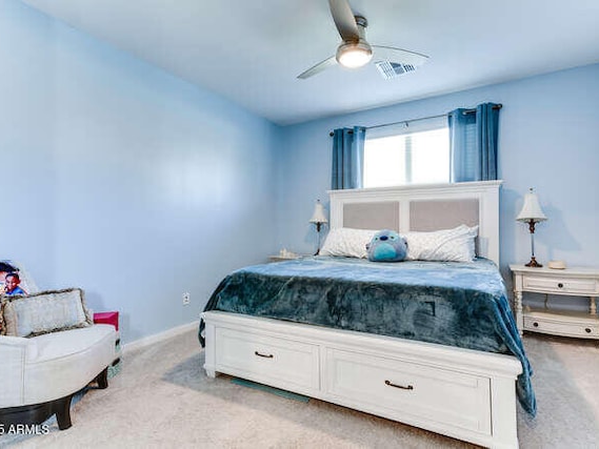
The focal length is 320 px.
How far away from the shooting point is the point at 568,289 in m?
2.66

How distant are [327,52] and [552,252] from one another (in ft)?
9.45

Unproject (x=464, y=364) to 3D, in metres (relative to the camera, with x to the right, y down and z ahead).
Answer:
(0.76, 0.64, 1.44)

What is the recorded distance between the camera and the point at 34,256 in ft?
7.36

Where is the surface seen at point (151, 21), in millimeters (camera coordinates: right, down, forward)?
(-1086, -1491, 2373)

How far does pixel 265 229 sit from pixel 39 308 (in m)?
2.84

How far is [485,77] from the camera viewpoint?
3.17 metres

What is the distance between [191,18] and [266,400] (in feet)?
8.70

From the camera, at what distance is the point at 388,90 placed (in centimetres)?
351

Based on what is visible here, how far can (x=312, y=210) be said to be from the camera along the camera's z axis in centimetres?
449

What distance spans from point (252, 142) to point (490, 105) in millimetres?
2785

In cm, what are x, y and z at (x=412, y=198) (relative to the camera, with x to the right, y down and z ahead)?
(126, -29, 352)

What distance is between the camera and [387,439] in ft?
5.04

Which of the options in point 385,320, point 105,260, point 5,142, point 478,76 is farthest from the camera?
point 478,76

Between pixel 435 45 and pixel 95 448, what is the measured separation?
3.48 m

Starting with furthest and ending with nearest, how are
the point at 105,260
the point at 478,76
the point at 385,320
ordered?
the point at 478,76 > the point at 105,260 > the point at 385,320

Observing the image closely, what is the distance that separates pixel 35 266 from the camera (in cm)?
225

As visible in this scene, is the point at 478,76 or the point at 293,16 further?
the point at 478,76

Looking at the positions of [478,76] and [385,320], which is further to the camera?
[478,76]

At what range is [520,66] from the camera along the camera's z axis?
2.97 metres

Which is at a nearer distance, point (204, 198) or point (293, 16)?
point (293, 16)

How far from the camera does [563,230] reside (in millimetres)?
3024

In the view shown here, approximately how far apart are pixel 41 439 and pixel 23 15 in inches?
103
